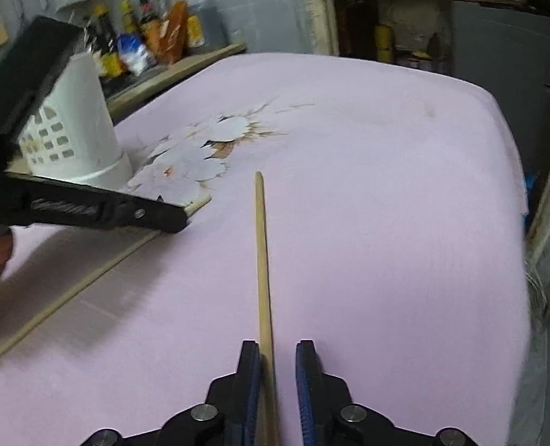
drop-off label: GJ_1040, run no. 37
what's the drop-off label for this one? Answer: GJ_1040
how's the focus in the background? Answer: The background is soft and blurry.
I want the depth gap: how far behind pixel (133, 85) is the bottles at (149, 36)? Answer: 20.4 cm
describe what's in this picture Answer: A black gripper's fingers reach in from the bottom edge over a pale pink-purple surface with a floral print, where there are two thin tan sticks, another black tool at the left, a white perforated container and some blurry bottles behind.
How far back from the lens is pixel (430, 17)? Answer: 151.8 cm
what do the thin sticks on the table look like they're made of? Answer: Wood or bamboo
